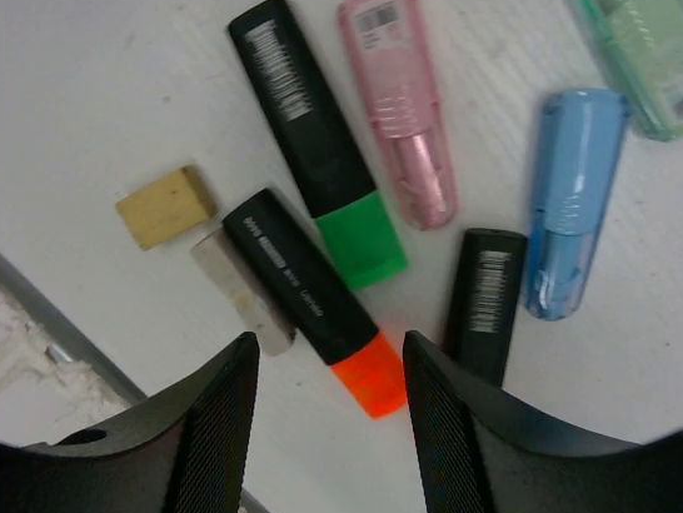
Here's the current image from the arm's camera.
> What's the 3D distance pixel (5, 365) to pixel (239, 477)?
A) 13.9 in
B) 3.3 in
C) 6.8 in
C
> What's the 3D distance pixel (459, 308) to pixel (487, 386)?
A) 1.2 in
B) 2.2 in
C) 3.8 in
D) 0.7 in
C
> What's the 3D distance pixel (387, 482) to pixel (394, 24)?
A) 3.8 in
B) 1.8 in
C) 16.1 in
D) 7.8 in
D
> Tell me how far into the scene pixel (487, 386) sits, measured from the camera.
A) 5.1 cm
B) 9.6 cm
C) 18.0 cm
B
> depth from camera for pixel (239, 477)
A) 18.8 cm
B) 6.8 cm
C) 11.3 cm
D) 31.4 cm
C
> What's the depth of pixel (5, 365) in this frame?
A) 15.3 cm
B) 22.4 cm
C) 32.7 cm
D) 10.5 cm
B
